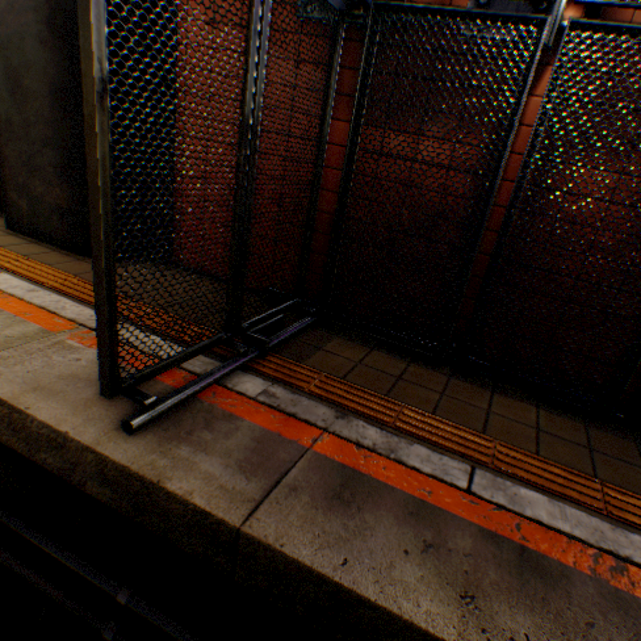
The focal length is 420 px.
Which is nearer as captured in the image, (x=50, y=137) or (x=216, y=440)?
(x=216, y=440)

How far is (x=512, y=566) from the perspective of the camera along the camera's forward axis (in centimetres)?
178

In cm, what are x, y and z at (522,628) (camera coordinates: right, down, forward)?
(78, 120, 153)

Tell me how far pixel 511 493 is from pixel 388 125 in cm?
281

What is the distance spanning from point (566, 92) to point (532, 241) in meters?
0.99

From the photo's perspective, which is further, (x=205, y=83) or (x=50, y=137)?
(x=50, y=137)

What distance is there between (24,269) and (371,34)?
11.5 ft

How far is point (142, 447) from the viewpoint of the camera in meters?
2.16

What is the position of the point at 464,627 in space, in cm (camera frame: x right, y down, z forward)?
(55, 116, 151)

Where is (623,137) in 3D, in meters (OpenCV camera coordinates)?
(2.03, -1.21, 2.72)

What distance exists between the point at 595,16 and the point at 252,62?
2122 millimetres

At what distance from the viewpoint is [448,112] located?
317cm

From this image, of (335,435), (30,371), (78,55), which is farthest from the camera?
(78,55)

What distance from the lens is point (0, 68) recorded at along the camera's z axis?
14.2 ft

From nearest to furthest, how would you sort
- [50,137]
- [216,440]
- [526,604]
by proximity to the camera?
[526,604] < [216,440] < [50,137]

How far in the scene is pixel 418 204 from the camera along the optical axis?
136 inches

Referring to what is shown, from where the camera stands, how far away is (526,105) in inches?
115

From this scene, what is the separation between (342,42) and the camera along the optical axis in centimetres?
326

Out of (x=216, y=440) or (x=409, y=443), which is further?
(x=409, y=443)

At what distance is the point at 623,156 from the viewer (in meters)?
2.53

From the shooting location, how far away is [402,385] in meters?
3.12

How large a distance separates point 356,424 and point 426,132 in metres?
2.12

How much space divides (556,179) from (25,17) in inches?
185
